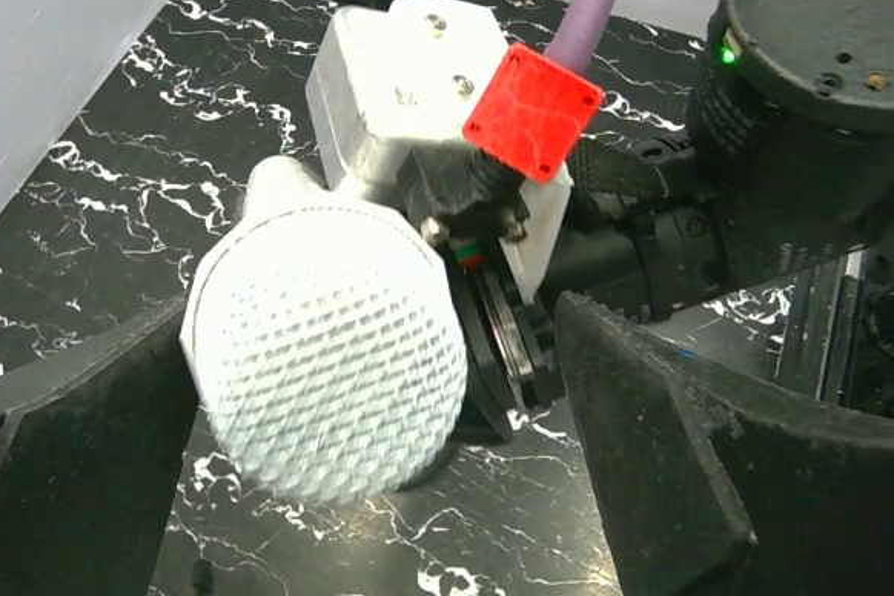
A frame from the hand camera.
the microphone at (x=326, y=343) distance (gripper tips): 6 cm
